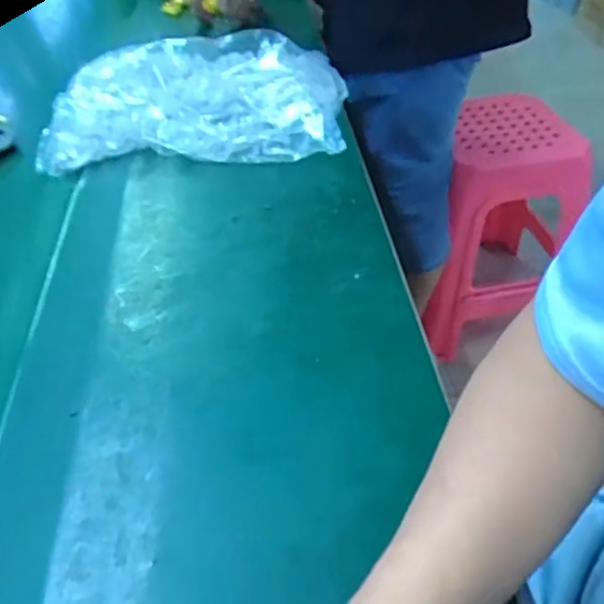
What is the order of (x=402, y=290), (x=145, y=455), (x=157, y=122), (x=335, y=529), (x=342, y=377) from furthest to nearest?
(x=157, y=122), (x=402, y=290), (x=342, y=377), (x=145, y=455), (x=335, y=529)

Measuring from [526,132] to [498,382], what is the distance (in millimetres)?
949

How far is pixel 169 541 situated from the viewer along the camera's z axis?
353 millimetres

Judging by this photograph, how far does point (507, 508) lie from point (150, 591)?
19.3cm

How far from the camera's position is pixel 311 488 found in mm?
375

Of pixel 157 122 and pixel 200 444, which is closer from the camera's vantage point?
pixel 200 444

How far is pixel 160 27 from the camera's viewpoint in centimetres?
132.6

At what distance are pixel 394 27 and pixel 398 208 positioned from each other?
27.0cm

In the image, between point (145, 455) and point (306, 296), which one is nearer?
point (145, 455)

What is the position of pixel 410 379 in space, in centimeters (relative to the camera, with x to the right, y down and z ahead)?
(7.7, 5.5, 43.5)

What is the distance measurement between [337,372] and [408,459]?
86mm

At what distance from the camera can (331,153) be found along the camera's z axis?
671mm

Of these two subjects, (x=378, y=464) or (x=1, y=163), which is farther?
(x=1, y=163)

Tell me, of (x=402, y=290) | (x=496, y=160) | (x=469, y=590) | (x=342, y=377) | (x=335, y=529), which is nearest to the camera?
(x=469, y=590)

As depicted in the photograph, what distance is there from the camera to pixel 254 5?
1.16m

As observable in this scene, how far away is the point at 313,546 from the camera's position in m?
0.35

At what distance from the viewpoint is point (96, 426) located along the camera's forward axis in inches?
16.26

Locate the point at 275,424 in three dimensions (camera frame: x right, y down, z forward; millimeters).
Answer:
(-18, 82, 410)

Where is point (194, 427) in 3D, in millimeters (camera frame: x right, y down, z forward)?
(-72, 84, 412)

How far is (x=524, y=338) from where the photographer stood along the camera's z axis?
0.36m

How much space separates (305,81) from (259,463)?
0.55 m

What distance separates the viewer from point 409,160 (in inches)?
38.29

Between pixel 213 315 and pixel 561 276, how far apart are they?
0.869 ft
